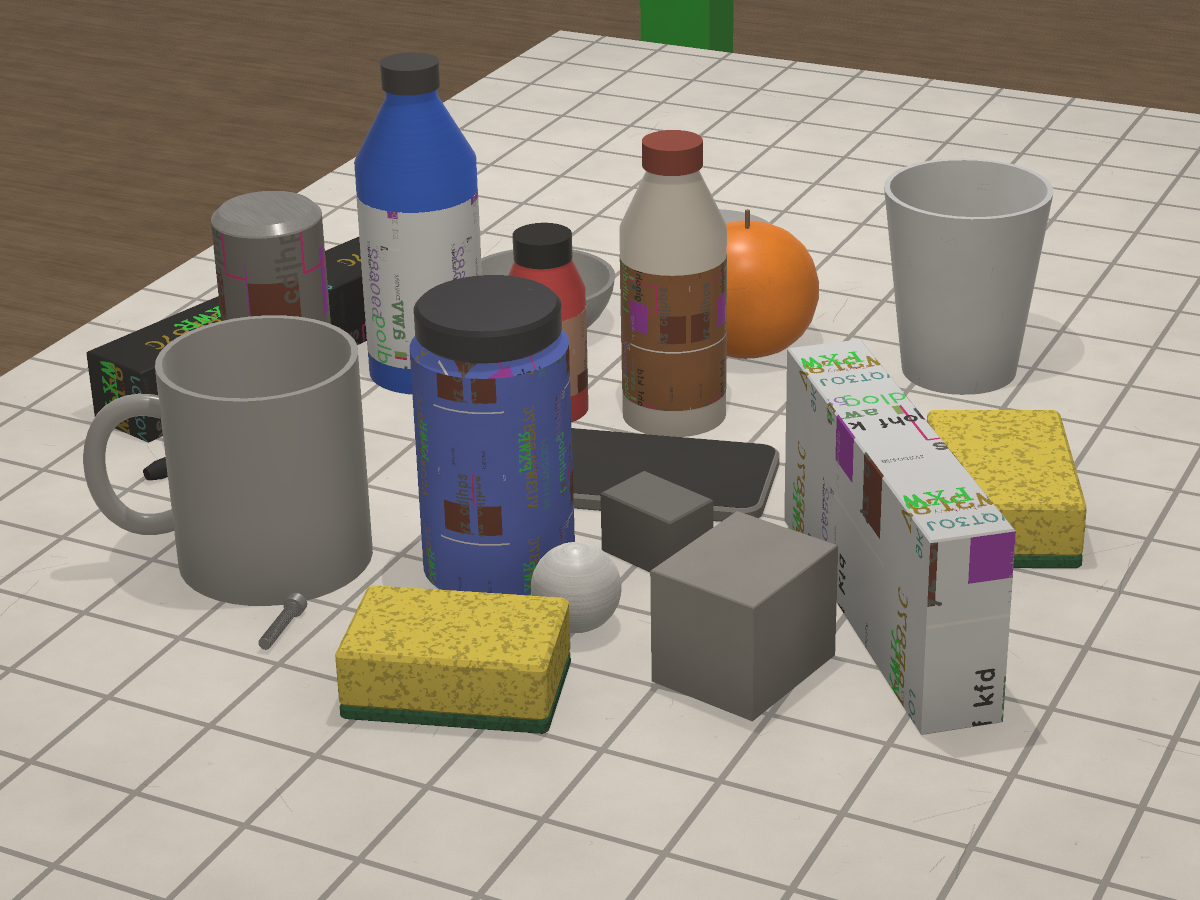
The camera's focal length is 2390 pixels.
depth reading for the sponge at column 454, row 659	0.976 m
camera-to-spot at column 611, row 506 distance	1.100 m
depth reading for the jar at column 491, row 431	1.028 m
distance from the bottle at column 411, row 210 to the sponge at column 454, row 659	0.323 m
